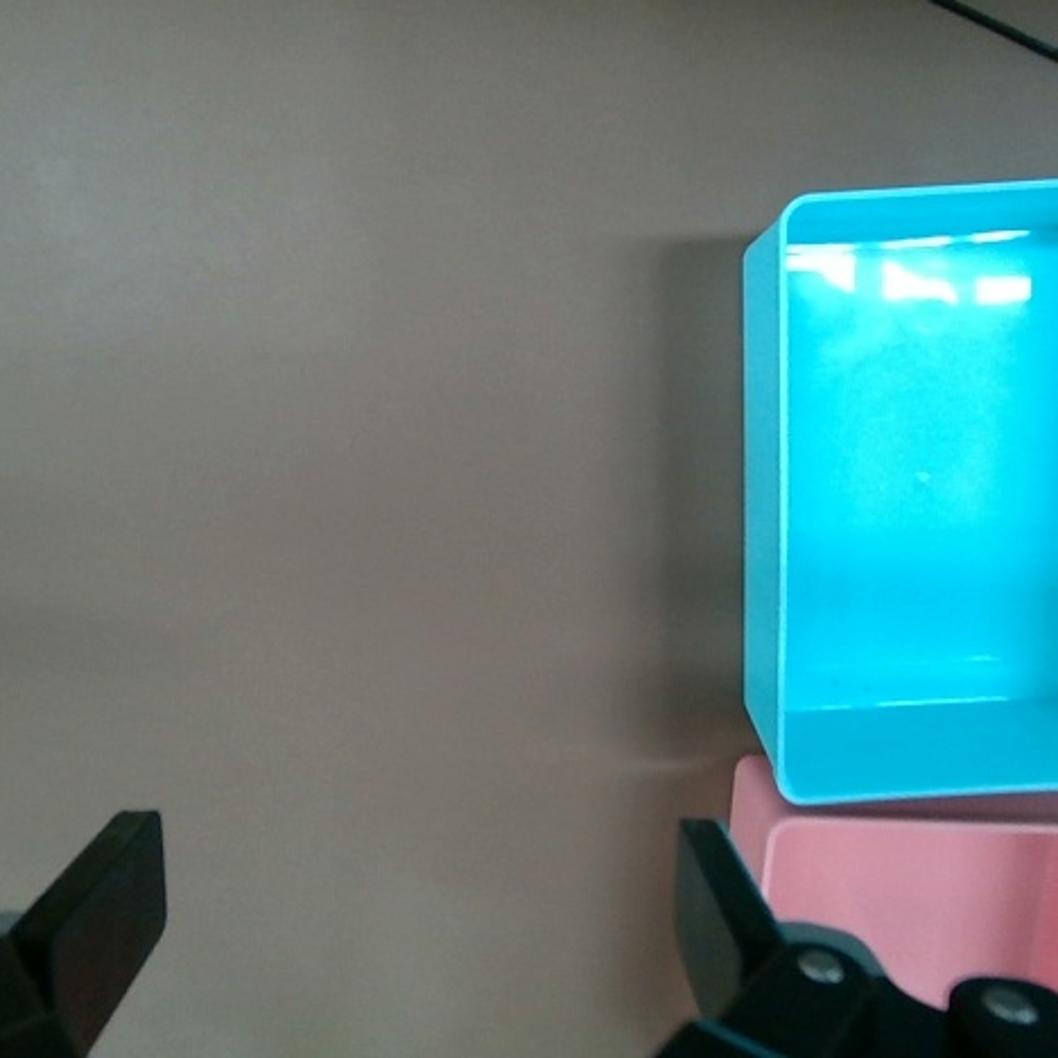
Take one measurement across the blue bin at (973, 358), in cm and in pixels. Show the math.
Physical span ≈ 31.9 cm
Opposite edges: (972, 185), (976, 791)
Span in pixels = √((976 − 972)² + (791 − 185)²) = 606 px
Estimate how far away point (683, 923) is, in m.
0.140
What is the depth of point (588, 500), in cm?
54.9
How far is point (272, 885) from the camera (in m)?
0.597
